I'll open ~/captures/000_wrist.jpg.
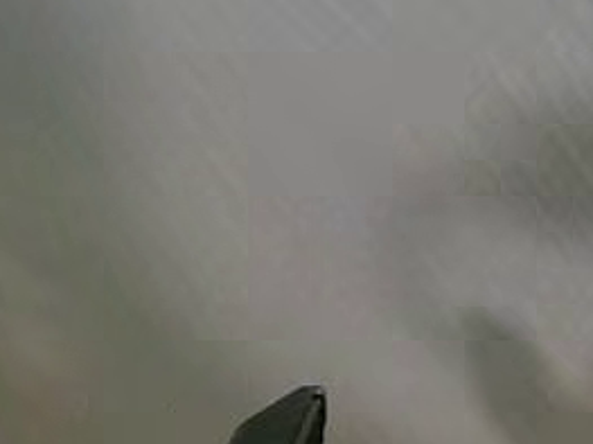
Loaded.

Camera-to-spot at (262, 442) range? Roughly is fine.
92 millimeters
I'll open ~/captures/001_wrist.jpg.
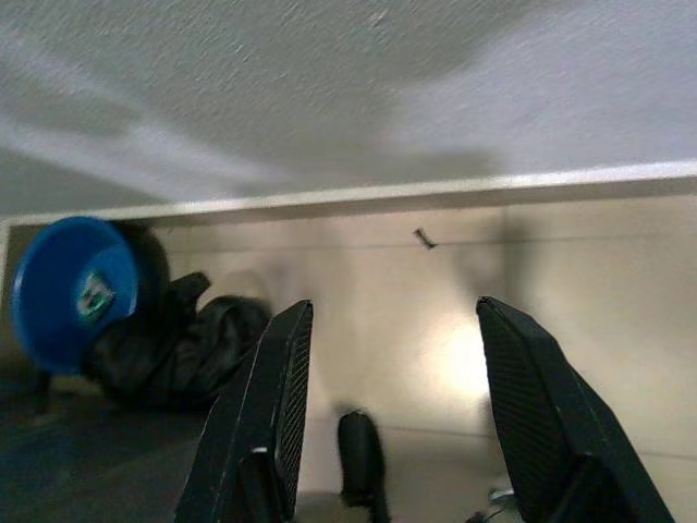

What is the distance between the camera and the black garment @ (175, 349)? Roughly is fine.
746 millimeters
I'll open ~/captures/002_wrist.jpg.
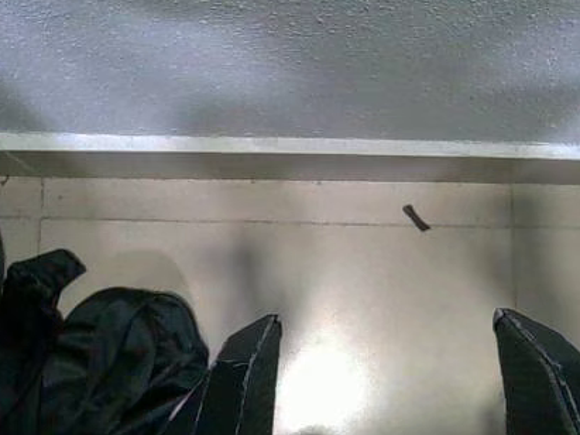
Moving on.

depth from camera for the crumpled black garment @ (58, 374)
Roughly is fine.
603 millimeters
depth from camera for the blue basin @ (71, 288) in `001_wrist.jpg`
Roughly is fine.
885 millimeters
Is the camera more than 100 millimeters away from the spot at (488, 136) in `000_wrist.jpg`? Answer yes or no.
Yes
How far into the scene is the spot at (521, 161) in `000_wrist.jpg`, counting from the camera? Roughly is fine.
162 millimeters
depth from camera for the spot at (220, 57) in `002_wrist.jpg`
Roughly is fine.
445 millimeters
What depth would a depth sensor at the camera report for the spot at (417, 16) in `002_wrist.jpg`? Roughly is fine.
384 millimeters
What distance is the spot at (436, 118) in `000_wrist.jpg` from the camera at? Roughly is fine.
168 millimeters
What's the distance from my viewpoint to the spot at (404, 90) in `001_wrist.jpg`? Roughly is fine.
349 millimeters
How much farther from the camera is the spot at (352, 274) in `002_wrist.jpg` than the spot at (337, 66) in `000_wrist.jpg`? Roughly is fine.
518 millimeters
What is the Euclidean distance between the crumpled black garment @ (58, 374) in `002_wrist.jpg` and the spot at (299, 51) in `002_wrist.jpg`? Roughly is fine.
416 millimeters
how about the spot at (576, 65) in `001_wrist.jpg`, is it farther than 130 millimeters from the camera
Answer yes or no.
Yes
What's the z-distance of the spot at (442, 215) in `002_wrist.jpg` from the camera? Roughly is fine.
709 millimeters
